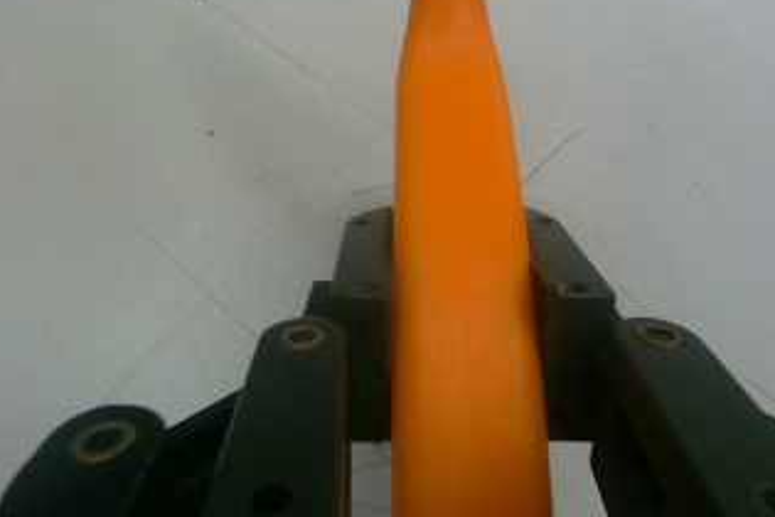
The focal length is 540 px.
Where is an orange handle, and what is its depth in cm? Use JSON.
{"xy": [471, 461], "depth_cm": 7.2}
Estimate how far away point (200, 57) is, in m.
0.227
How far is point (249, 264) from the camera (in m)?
0.189
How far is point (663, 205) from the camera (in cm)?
20.3
